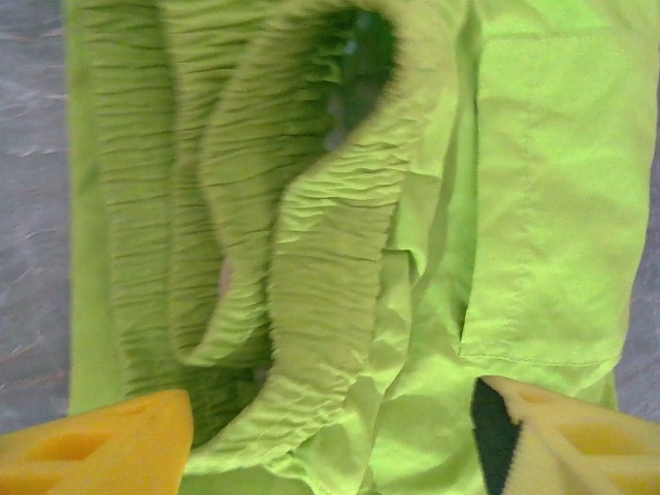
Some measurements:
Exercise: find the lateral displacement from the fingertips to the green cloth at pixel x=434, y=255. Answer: 4.5 cm right
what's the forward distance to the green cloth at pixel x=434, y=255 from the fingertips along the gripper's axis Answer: around 8.7 cm
